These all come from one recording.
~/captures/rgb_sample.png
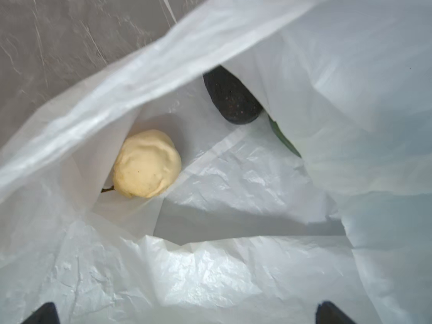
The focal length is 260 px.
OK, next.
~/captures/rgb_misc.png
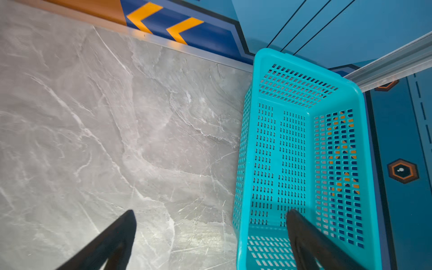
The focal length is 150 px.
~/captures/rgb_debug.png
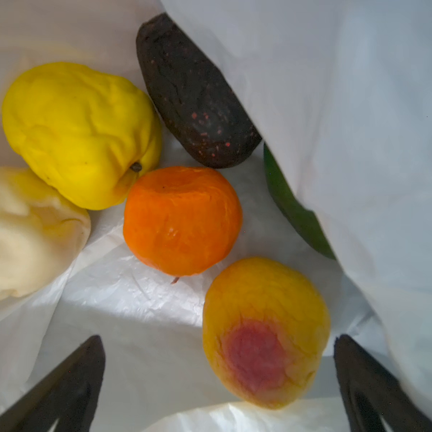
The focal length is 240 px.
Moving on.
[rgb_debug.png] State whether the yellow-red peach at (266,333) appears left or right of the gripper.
right
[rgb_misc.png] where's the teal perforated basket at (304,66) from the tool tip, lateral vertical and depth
17.9 centimeters right / 6.3 centimeters up / 25.7 centimeters forward
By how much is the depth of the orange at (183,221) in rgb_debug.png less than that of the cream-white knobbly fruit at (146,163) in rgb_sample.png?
17.9 centimeters
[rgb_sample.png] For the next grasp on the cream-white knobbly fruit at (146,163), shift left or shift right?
left
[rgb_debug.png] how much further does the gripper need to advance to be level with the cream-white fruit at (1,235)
3.7 centimeters
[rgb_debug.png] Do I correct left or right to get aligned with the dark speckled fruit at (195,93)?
left
